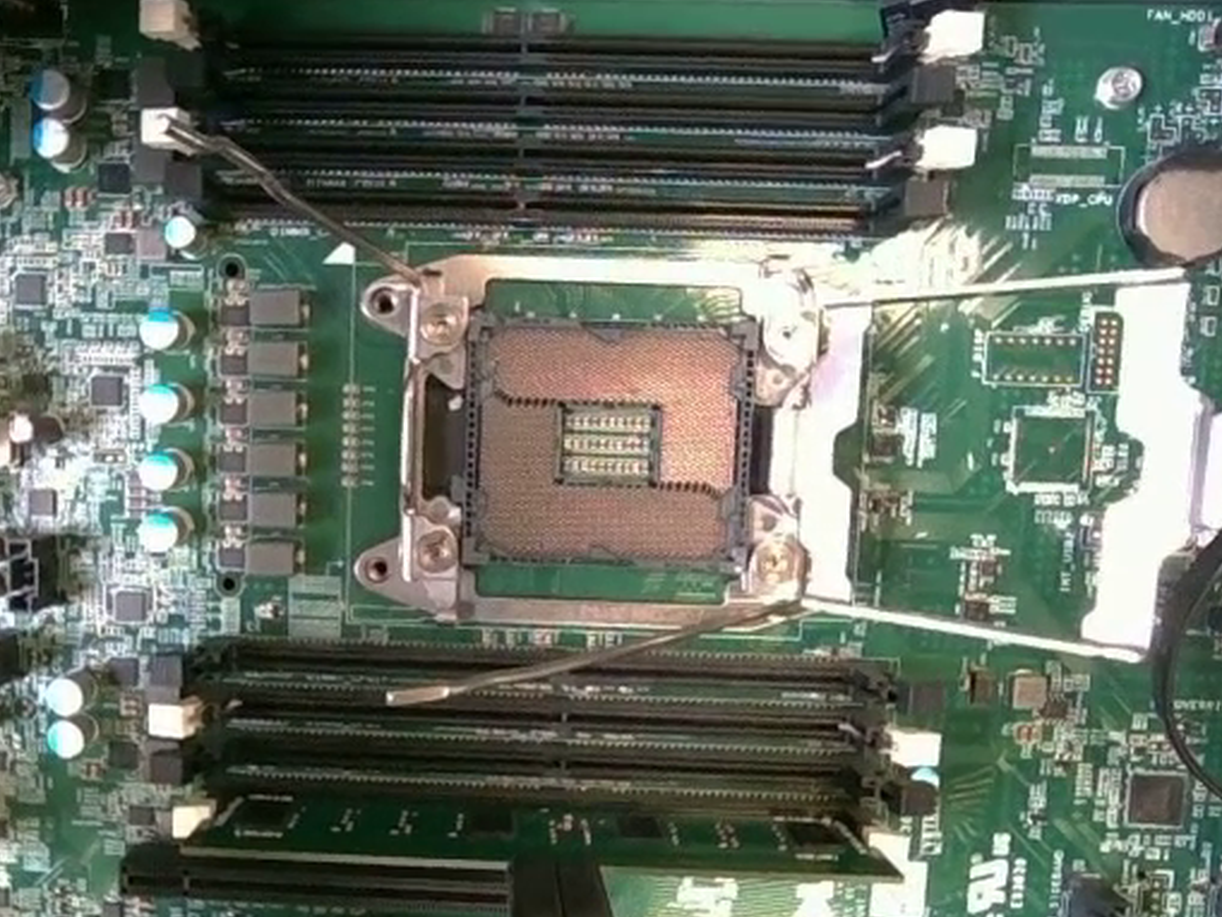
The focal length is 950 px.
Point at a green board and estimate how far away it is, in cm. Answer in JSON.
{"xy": [990, 430], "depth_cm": 19.6}
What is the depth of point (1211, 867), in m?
0.203
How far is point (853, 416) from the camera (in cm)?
18.2
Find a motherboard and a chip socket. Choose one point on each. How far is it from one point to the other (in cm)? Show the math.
Motherboard: at (798, 334), depth ≈ 19.0 cm
Chip socket: at (611, 430), depth ≈ 19.7 cm
Offset across the image ≈ 4.1 cm
Depth offset = 19.7 - 19.0 = 0.7 cm
Straight-line distance = √(offset across the image² + depth offset²) = √(4.1² + 0.7²) = 4.2 cm
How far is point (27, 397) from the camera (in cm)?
20.2
